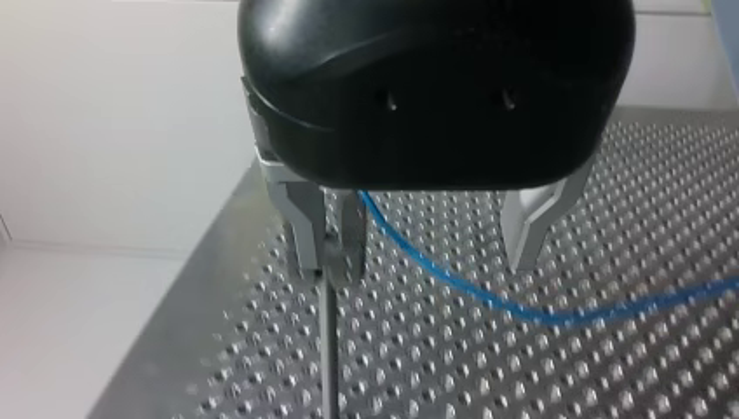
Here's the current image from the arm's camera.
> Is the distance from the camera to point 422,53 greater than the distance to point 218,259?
No.
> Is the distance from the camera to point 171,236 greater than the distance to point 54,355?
Yes.
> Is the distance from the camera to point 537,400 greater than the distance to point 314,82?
Yes.
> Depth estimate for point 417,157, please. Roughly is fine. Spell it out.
Ten centimetres.
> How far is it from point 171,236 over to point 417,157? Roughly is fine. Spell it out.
One hundred fifty-one centimetres.
